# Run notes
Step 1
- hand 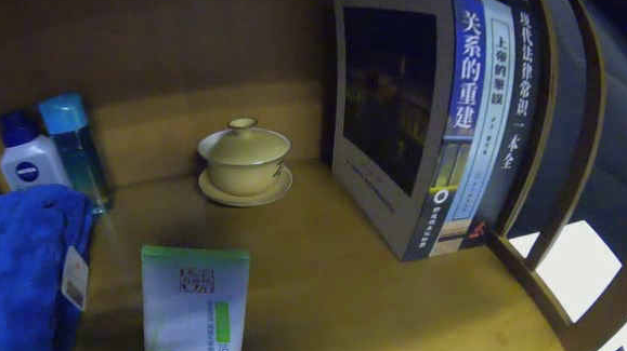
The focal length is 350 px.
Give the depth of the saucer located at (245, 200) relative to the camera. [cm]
33.6
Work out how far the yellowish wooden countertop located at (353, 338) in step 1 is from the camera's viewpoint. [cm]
22.3
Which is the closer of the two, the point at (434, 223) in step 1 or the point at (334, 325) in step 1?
point at (334, 325) in step 1
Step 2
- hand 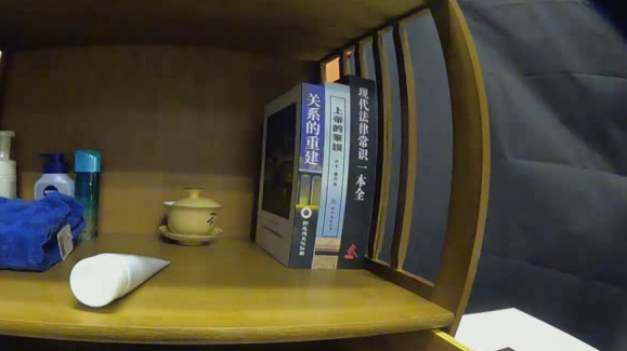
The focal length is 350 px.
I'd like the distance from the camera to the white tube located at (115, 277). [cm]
20.9
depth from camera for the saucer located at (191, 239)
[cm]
46.6
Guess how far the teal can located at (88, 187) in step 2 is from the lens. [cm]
44.6
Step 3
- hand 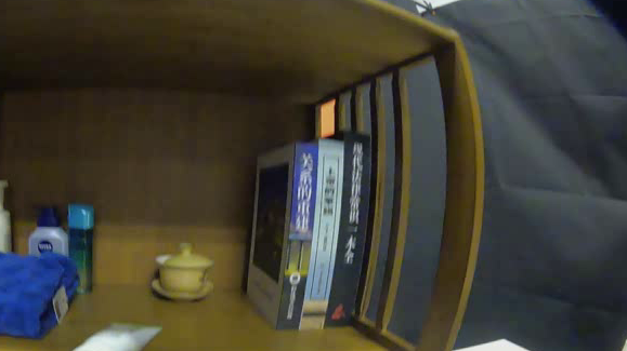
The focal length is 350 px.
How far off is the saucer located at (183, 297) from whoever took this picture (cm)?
44.9
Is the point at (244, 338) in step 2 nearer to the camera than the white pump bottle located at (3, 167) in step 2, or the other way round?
point at (244, 338) in step 2
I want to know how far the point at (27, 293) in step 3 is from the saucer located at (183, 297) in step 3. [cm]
23.3
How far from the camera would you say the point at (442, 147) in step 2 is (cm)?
126.5
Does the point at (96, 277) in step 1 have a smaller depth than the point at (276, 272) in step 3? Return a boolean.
true
